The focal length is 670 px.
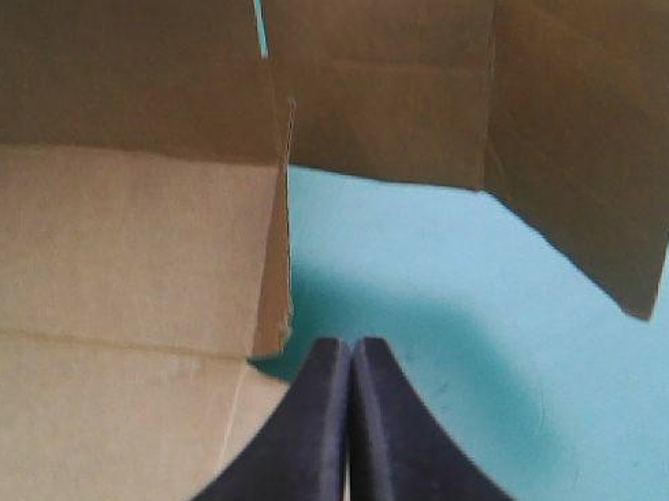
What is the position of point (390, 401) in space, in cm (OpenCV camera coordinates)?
(0.8, 2.1, 9.5)

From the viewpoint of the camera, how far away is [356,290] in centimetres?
35.7

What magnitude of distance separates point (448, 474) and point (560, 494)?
24.6 cm

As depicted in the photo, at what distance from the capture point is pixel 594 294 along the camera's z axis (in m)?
0.34

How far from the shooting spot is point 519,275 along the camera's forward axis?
0.35 meters

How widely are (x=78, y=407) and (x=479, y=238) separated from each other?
0.712ft

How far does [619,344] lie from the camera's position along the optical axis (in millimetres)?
328

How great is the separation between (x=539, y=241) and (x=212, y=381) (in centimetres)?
18.3

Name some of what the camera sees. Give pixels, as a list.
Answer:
- cover (597,145)
- board (85,242)

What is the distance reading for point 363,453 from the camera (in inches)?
3.58

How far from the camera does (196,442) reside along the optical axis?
1.032 feet

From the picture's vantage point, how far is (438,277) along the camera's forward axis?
0.36 metres

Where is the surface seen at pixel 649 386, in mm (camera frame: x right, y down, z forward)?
(145, 62, 316)

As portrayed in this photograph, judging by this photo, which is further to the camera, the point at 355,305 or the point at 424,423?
the point at 355,305

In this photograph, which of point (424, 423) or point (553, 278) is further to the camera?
point (553, 278)

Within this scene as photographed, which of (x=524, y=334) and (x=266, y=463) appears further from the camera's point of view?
(x=524, y=334)

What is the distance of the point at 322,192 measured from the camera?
1.281ft

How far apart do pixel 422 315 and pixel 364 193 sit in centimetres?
8.3
